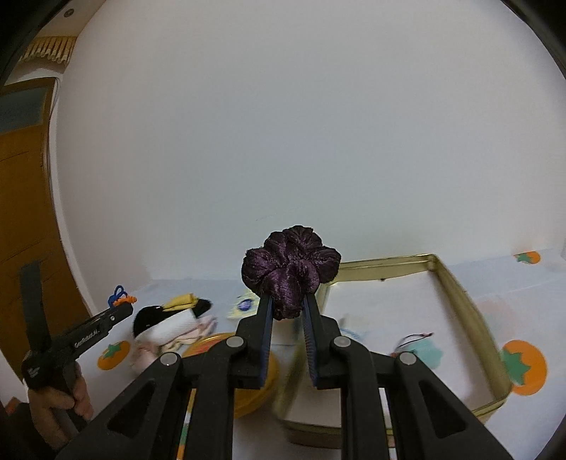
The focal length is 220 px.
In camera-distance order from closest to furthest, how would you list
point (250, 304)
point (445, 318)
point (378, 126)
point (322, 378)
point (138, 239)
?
point (322, 378) → point (445, 318) → point (378, 126) → point (250, 304) → point (138, 239)

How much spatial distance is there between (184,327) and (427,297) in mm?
408

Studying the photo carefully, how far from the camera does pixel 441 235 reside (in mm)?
347

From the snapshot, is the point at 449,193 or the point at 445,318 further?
the point at 449,193

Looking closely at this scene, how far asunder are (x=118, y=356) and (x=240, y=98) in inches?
21.53

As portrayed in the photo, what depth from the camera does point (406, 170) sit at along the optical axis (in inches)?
12.71

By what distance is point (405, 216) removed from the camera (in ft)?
1.155

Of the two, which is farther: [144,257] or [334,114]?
[144,257]

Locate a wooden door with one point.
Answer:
[25, 198]

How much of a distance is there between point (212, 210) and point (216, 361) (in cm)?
41.1

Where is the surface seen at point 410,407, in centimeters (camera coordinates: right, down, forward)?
(3.6, 4.8, 4.2)

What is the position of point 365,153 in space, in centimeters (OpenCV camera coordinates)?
(13.4, -15.0, 33.0)

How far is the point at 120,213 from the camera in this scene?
1.708 ft

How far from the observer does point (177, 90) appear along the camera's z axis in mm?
358

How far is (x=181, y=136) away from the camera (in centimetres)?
39.3

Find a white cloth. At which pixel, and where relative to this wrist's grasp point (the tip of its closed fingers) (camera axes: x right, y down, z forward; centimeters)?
(173, 327), offset (-19.5, 11.0, 19.3)

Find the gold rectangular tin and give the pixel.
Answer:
(456, 280)

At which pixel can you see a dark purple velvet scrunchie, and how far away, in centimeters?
[291, 267], 12.5 centimeters

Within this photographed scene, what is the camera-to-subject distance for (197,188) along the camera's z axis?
426 millimetres

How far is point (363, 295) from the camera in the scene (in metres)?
0.350

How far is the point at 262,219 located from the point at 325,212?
120 millimetres
